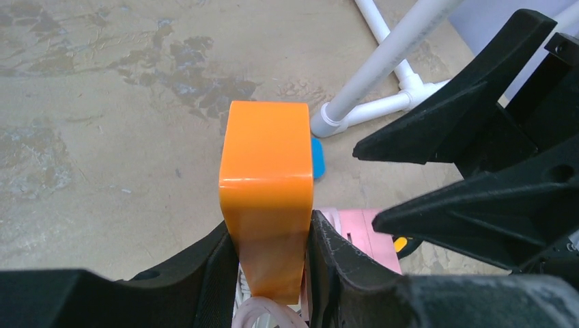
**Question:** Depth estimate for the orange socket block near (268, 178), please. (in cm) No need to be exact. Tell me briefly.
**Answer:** The camera sees the orange socket block near (268, 178) at a depth of 9 centimetres.

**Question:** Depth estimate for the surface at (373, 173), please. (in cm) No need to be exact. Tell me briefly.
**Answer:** The camera sees the surface at (373, 173) at a depth of 42 centimetres.

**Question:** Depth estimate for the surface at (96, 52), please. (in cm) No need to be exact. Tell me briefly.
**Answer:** The camera sees the surface at (96, 52) at a depth of 33 centimetres.

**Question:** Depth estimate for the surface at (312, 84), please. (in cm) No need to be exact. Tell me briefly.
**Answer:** The camera sees the surface at (312, 84) at a depth of 43 centimetres.

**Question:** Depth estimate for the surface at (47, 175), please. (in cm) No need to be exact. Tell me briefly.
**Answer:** The camera sees the surface at (47, 175) at a depth of 28 centimetres.

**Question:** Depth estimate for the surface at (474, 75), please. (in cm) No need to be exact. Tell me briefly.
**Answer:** The camera sees the surface at (474, 75) at a depth of 17 centimetres.

